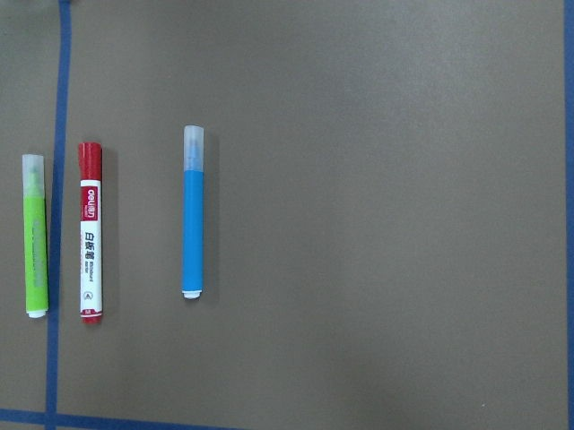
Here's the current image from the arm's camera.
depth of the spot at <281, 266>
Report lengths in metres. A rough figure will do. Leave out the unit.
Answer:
0.32
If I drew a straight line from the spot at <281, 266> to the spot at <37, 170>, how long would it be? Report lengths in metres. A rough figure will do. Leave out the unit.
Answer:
0.22
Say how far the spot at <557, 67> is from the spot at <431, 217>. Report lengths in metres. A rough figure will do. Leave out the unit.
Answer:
0.14
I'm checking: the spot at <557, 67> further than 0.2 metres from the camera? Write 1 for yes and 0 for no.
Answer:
1
